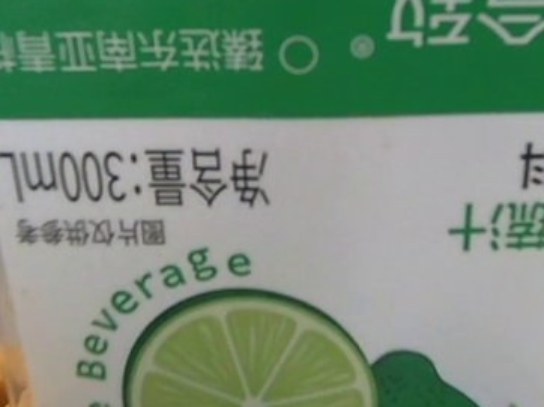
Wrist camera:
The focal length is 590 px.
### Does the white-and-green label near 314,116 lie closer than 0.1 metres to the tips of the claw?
yes

